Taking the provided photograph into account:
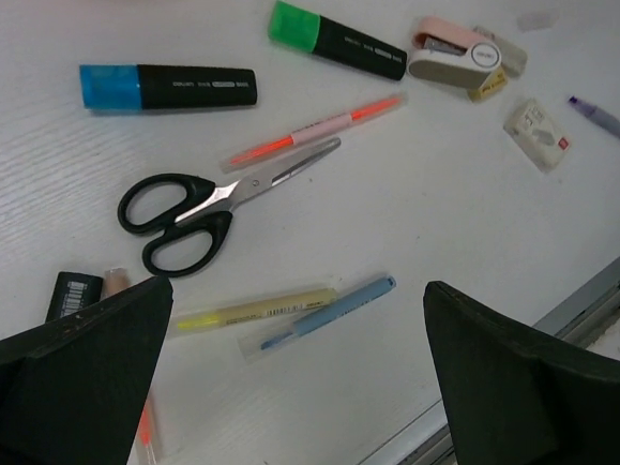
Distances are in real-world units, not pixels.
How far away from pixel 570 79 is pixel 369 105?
213mm

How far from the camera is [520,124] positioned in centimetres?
34.2

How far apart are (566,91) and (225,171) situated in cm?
31.9

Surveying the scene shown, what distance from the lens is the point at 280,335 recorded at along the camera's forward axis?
0.909 ft

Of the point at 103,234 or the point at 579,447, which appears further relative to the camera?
the point at 103,234

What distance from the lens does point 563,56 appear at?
14.98 inches

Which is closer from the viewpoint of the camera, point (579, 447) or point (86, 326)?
point (579, 447)

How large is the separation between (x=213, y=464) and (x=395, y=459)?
13.3 centimetres

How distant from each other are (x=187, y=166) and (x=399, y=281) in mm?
171

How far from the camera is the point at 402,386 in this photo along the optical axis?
308 mm

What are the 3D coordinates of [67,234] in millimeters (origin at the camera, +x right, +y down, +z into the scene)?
(-144, 1, 247)

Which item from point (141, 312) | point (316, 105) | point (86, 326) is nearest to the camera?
point (86, 326)

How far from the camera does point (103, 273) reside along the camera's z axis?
0.25 m

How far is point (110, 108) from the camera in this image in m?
0.25

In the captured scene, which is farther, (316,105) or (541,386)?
(316,105)

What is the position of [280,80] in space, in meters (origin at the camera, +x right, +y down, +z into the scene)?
(-0.021, -0.106, 0.294)

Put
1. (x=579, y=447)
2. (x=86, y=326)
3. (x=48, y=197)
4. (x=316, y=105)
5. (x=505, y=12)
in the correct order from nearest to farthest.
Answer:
(x=579, y=447)
(x=86, y=326)
(x=48, y=197)
(x=316, y=105)
(x=505, y=12)

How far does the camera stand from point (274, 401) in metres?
0.28

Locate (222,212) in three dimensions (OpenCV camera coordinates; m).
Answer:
(-0.056, -0.013, 0.270)

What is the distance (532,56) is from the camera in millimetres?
369

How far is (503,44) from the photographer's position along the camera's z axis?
34.6cm

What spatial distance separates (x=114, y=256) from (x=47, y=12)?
152 mm

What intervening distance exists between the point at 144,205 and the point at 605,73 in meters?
0.43
